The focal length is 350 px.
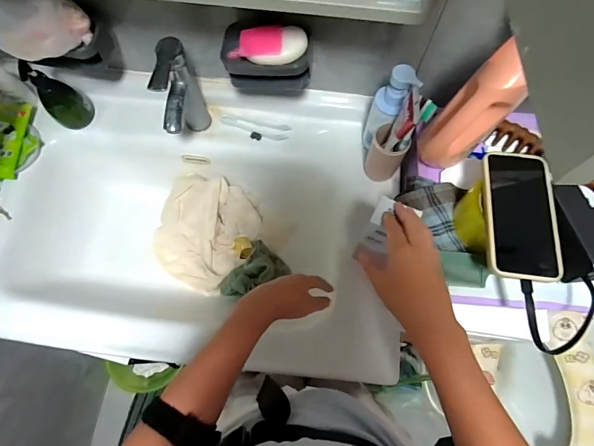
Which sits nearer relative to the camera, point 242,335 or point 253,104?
point 242,335

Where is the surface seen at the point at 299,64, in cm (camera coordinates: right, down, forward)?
(0.3, -23.3, 51.1)

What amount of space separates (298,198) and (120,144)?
37.7 cm

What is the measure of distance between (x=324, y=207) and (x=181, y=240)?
0.965 ft

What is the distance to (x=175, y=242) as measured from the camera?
705 millimetres

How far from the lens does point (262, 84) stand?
0.56 metres

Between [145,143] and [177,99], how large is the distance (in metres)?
0.21

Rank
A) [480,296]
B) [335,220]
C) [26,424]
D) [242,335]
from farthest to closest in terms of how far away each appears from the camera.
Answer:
1. [26,424]
2. [335,220]
3. [480,296]
4. [242,335]

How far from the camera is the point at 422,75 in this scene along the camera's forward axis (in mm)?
602

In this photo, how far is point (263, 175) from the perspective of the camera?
28.52 inches

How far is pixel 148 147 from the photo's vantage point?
720 millimetres

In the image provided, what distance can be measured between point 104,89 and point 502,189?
840mm

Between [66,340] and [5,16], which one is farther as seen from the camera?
[66,340]

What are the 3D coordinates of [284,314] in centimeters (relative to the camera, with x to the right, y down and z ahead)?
(-1.3, 10.0, 38.1)

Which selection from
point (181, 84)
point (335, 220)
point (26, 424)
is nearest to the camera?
point (181, 84)

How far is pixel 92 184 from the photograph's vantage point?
2.270 ft

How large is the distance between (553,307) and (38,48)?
810mm

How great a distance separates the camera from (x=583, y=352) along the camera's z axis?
88.4 centimetres

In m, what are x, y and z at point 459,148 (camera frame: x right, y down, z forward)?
(0.216, -0.099, 0.464)

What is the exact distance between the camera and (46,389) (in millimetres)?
879

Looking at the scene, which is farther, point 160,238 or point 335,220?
point 160,238

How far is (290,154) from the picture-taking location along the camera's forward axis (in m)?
0.68

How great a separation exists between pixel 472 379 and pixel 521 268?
1.789 ft
